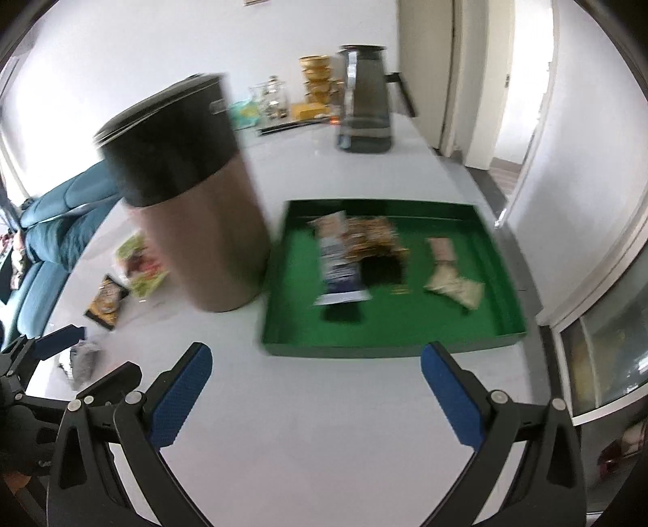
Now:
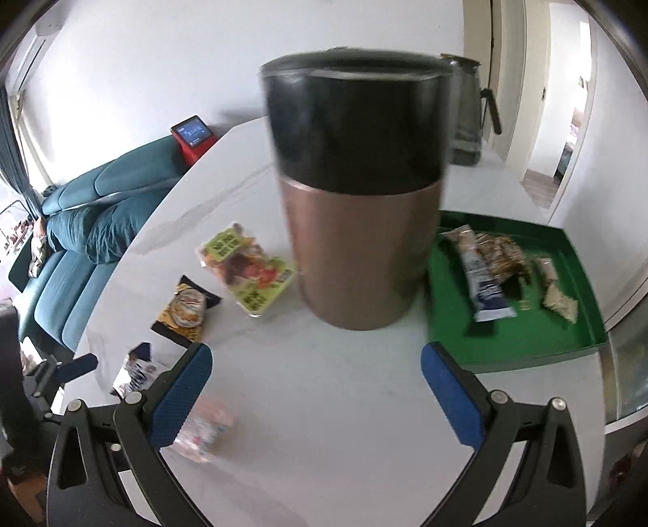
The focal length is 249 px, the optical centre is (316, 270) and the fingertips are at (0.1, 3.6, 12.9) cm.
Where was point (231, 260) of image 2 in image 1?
[131, 259]
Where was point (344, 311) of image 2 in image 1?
[194, 295]
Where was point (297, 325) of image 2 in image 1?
[175, 309]
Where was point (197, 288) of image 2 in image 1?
[114, 283]
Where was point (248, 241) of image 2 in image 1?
[144, 243]
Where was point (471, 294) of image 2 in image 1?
[321, 278]
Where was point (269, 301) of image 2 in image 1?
[151, 289]
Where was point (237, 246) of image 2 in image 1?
[135, 247]
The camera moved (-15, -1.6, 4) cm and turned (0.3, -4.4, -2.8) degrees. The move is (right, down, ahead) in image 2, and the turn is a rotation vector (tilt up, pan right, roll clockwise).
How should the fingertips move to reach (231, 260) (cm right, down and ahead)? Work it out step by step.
In image 1: (131, 259)
Lens distortion: too large to triangulate
Depth by eye ~ 26.3 cm
Right of the camera ~ -9.4 cm
Down from the camera ~ -1.1 cm
From the fingertips = (right, down, depth) - fingertips = (-9.4, -1.1, 26.3) - (0.1, 3.6, 12.9) = (-9.5, -4.7, 13.4) cm
Between the fingers? no
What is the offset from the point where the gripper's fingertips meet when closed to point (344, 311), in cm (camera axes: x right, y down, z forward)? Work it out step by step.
In image 1: (194, 295)
Lens distortion: too large to triangulate
Depth by eye ~ 23.6 cm
Right of the camera = (x - centre x) * depth / focal length = (344 - 316) * 23.6 / 249 = 2.7 cm
Down from the camera = (y - centre y) * depth / focal length = (311 - 270) * 23.6 / 249 = 3.9 cm
From the fingertips = (right, down, depth) - fingertips = (2.7, 3.9, 23.6) - (0.1, 3.6, 12.9) = (2.6, 0.3, 10.7) cm
Between the fingers? no
